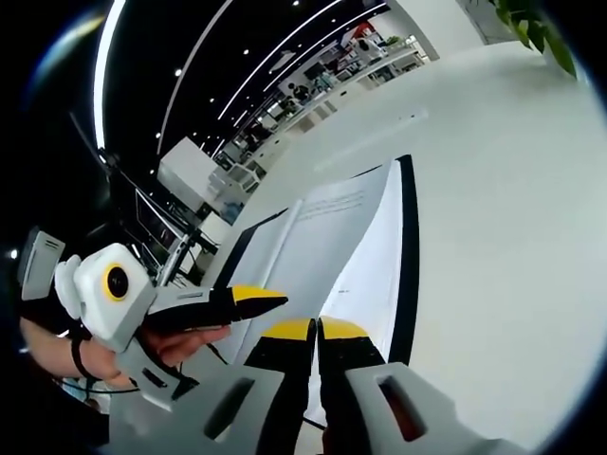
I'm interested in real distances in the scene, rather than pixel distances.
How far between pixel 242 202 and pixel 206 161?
1647 mm

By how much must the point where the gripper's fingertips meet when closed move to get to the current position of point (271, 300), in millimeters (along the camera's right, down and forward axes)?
(-39, -2, 42)

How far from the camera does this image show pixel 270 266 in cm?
29.0

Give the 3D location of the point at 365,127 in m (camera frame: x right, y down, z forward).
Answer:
(0.133, -0.256, 0.432)

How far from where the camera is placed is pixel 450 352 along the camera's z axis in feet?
0.280

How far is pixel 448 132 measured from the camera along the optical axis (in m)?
0.208

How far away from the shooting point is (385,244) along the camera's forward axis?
0.574 feet

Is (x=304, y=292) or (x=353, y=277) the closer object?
(x=353, y=277)

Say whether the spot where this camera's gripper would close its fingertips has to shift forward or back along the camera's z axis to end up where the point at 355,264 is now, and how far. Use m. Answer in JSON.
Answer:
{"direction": "forward", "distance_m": 0.058}

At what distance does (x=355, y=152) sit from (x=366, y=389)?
39.5cm

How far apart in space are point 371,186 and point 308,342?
216 mm

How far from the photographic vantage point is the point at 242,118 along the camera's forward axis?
4.714m

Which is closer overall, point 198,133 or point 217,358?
point 217,358

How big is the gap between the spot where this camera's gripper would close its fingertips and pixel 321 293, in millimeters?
63

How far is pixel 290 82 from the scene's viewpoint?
14.526 feet

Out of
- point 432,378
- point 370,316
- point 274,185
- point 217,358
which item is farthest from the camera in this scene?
point 274,185

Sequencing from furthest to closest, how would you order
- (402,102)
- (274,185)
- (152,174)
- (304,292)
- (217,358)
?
(152,174) > (274,185) > (402,102) > (217,358) > (304,292)

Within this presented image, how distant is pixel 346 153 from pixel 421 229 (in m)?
0.291

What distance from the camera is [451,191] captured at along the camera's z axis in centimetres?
15.8

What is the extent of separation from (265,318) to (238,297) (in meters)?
0.078

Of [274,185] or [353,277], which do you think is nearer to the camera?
[353,277]

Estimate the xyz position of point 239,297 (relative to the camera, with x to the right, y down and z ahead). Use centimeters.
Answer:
(-6.2, 5.6, 15.8)

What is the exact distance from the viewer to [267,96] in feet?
15.203

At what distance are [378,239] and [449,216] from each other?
71 mm

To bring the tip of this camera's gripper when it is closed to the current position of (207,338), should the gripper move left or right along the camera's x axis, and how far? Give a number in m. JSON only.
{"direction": "left", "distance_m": 0.107}

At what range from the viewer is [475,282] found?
0.100 m

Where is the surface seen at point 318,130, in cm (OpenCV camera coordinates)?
(3.1, -45.5, 81.5)
